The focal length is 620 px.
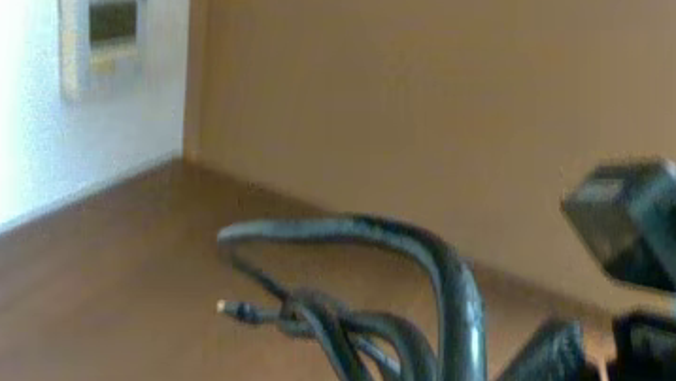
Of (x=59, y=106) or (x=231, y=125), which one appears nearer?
(x=59, y=106)

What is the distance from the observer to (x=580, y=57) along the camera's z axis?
73.3 centimetres

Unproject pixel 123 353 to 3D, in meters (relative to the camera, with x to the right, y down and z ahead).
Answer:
(-0.198, 0.154, 0.604)

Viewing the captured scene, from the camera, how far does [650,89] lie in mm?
707

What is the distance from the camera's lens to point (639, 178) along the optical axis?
185 mm

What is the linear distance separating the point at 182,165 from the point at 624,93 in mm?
656

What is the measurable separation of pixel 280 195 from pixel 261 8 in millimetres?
268

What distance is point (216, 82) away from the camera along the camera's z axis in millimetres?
978

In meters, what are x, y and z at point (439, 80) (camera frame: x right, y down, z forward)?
(0.136, -0.147, 0.824)

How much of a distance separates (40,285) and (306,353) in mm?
279

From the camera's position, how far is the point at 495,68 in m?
0.785

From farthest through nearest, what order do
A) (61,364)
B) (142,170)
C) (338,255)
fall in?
(142,170)
(338,255)
(61,364)

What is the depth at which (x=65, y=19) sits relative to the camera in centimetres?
74.1

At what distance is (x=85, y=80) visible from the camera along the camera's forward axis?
2.595ft

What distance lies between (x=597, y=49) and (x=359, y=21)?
313mm

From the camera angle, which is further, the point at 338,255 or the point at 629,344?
the point at 338,255

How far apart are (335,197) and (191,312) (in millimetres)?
336

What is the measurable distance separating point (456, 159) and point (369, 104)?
144 millimetres

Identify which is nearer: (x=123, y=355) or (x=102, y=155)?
(x=123, y=355)

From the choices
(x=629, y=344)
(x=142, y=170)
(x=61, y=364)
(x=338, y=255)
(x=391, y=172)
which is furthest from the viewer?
(x=142, y=170)

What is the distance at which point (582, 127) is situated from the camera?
0.756 m

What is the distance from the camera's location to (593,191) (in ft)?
0.662

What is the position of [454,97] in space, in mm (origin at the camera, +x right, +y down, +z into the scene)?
(156, -125, 822)
